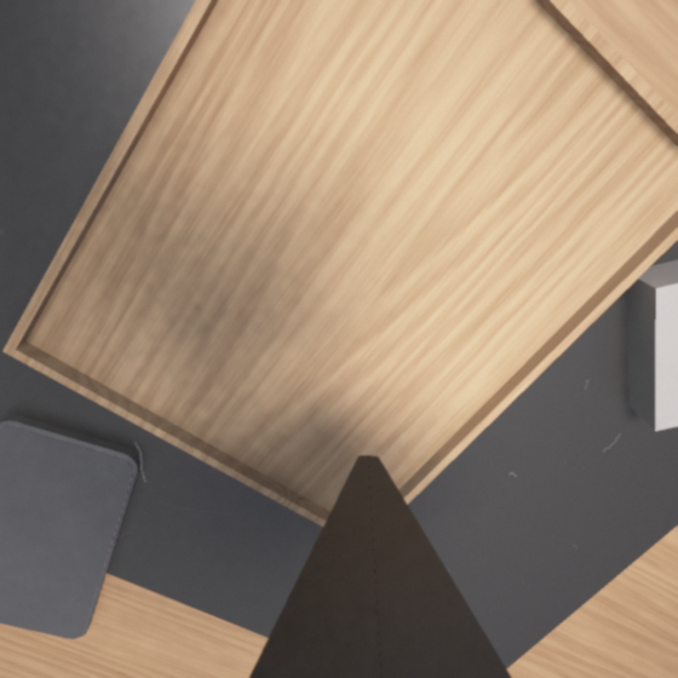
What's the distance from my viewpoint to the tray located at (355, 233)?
roughly 22.0 cm
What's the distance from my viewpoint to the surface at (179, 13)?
roughly 18.8 cm
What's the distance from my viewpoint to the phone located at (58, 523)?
roughly 27.5 cm
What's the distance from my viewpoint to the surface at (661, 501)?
roughly 29.2 cm
